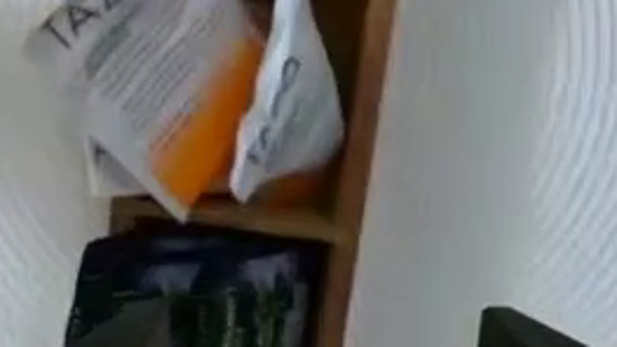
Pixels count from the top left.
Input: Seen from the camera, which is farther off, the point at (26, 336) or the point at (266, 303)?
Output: the point at (26, 336)
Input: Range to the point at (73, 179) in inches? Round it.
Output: 11in
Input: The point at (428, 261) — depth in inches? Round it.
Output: 12in
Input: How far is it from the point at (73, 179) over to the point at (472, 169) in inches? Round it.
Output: 6in
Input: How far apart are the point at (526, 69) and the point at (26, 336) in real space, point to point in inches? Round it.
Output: 9in
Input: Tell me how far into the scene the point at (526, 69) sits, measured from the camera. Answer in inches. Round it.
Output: 11in
